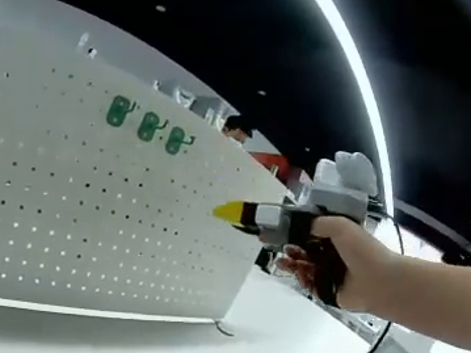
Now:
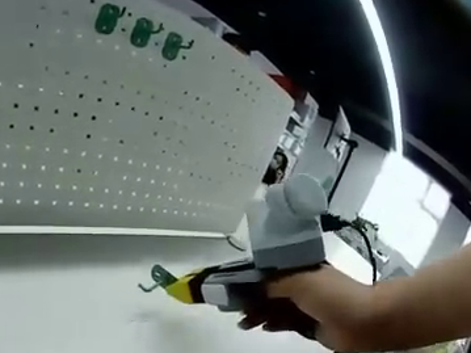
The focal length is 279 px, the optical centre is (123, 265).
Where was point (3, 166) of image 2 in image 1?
[9, 243]
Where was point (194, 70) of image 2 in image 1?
[194, 164]
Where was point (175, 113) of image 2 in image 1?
[172, 206]
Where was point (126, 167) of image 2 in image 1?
[123, 255]
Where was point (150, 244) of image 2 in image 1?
[142, 330]
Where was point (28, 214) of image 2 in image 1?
[28, 291]
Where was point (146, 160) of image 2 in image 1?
[142, 250]
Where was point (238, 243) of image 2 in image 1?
[226, 328]
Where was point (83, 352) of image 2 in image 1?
out of view
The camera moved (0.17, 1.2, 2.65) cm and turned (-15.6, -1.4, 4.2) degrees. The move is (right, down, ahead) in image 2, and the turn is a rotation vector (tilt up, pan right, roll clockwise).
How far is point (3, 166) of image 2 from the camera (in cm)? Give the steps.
Match in image 1: (9, 243)
Lens distortion: too large to triangulate
Depth by eye ≈ 31.4 cm
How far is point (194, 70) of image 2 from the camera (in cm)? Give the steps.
Match in image 1: (194, 164)
Lens distortion: too large to triangulate
Depth by eye ≈ 32.9 cm
